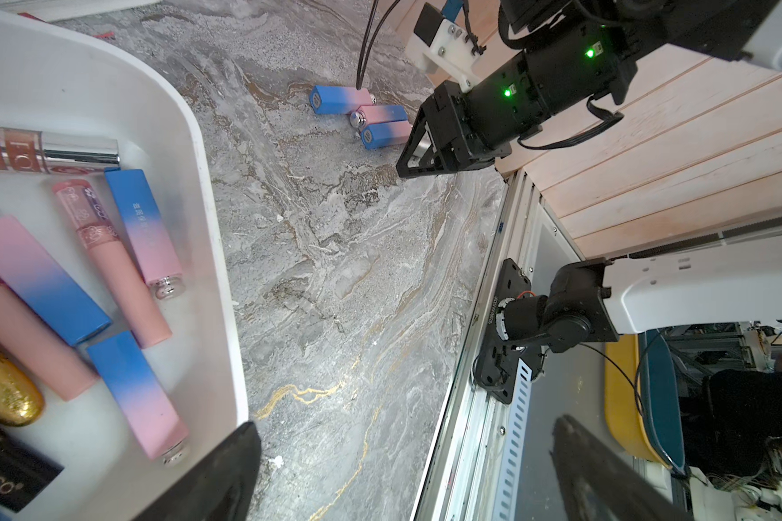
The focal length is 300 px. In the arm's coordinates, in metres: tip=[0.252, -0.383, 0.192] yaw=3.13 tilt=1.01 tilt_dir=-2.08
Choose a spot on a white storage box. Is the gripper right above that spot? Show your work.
White storage box: at (67, 84)
Going straight down, the gripper lands at: (265, 403)
Gap right in the image ≈ -0.143 m
Gap up in the image ≈ 0.161 m
Image right, in the arm's axes = (cos(yaw), sin(yaw)) = (cos(3.13), sin(3.13)) = (-1.000, 0.012)
Image up, in the arm's axes = (-sin(yaw), cos(yaw)) = (-0.012, -1.000)
Move = gap right × image right + gap up × image up = -0.143 × (-1.000, 0.012) + 0.161 × (-0.012, -1.000) = (0.141, -0.163) m
New position = tip + move = (0.252, -0.383) + (0.141, -0.163) = (0.393, -0.546) m
Length of the move = √(0.141² + (-0.163)²) = 0.216 m
Lined up (within 0.02 m)? 0.216 ≥ 0.02, so no
